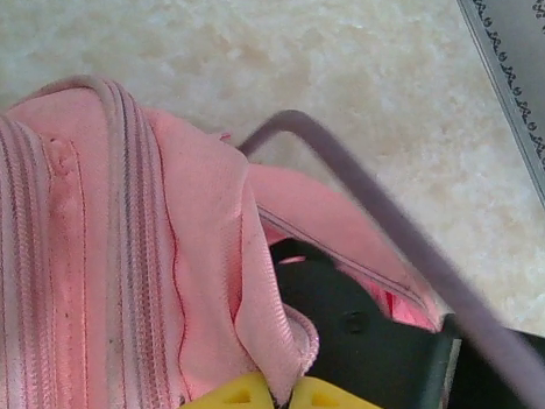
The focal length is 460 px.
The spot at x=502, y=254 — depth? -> 0.606 m from the camera.
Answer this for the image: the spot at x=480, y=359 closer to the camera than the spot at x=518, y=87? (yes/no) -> Yes.
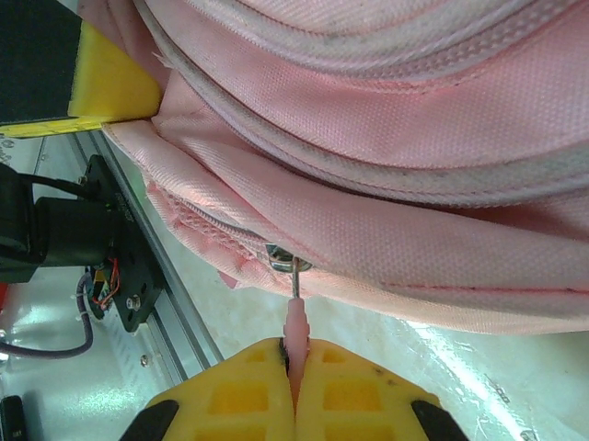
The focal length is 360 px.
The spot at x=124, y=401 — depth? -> 0.337 m from the camera.
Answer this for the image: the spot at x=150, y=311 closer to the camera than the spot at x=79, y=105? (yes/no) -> No.
